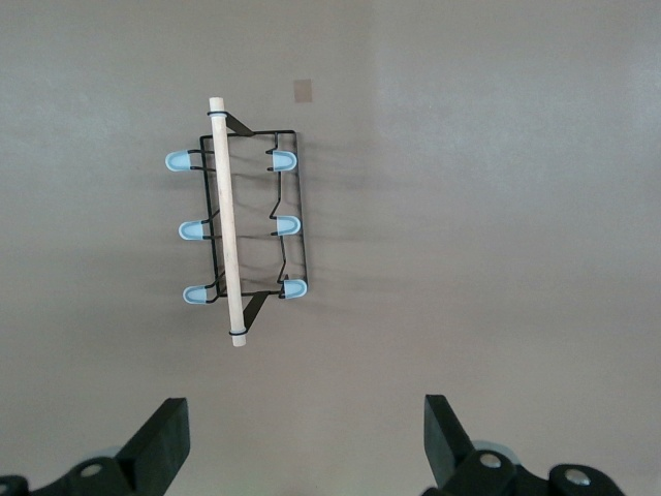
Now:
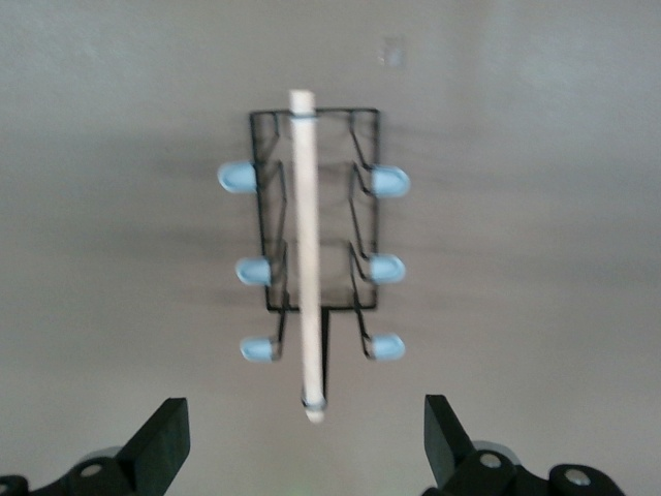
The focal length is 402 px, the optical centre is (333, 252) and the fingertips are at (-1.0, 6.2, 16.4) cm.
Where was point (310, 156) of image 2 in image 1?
[221, 138]
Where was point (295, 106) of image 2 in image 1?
[211, 107]
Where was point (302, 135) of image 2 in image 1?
[215, 125]
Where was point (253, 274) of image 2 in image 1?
[191, 233]
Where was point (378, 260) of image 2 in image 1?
[282, 218]
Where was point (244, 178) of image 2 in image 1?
[183, 161]
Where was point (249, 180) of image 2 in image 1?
[187, 162]
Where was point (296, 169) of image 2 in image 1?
[214, 150]
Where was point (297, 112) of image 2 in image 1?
[213, 110]
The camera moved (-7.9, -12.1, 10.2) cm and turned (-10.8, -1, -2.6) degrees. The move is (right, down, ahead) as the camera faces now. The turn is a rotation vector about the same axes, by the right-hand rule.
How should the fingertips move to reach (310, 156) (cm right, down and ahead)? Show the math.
Same point in image 1: (221, 138)
Lens distortion: small
Corrected for the turn = (221, 138) rotated by (10.8, 1, 2.6) degrees = (228, 46)
Parallax in y = 46 - 156 = -110 px
Pixels from centre = 46 - 252 = -206 px
Depth = (focal length * move down - pixels from centre * move ahead) / parallax = (402 * (-12.1) - (-206) * 10.2) / (-110) = (-4864.2 - (-2101.2)) / (-110) = -2763 / (-110) = 25.1 cm
Right of the camera = (x - centre x) * depth / focal length = (310 - 333) * 25.1 / 402 = -1.4 cm
Down from the camera = (y - centre y) * depth / focal length = (156 - 252) * 25.1 / 402 = -6.0 cm
From the fingertips = (right, down, depth) - fingertips = (-1.4, -6.0, 25.1) - (-1.0, 6.2, 16.4) = (-0.4, -12.2, 8.7) cm
If I closed now, would that point be between the fingertips? no
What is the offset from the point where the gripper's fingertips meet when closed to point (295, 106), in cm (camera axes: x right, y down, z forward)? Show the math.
Same point in image 1: (211, 107)
Lens distortion: small
Corrected for the turn = (211, 107) rotated by (10.8, 1, 2.6) degrees = (217, 9)
Parallax in y = 9 - 106 = -97 px
Pixels from centre = 9 - 252 = -243 px
Depth = (focal length * move down - pixels from centre * move ahead) / parallax = (402 * (-12.1) - (-243) * 10.2) / (-97) = (-4864.2 - (-2478.6)) / (-97) = -2385.6 / (-97) = 24.6 cm
Right of the camera = (x - centre x) * depth / focal length = (295 - 333) * 24.6 / 402 = -2.3 cm
Down from the camera = (y - centre y) * depth / focal length = (106 - 252) * 24.6 / 402 = -8.9 cm
From the fingertips = (right, down, depth) - fingertips = (-2.3, -8.9, 24.6) - (-1.0, 6.2, 16.4) = (-1.3, -15.1, 8.2) cm
If I closed now, would that point be between the fingertips? no
